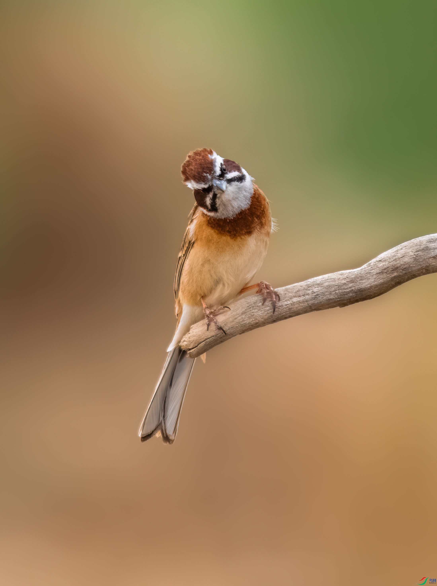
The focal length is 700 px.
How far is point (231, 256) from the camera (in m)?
0.36
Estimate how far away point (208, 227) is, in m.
0.36
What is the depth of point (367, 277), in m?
0.34
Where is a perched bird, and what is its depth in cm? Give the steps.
Location: (209, 270)
Edge pixels: (163, 439), (238, 164)
Span in pixels = √((238 - 163)² + (439 - 164)²) = 285 px
True span ≈ 15.0 cm
Depth = focal length · true span / span in pixels = 700 · 15.0 / 285 = 36.8 cm
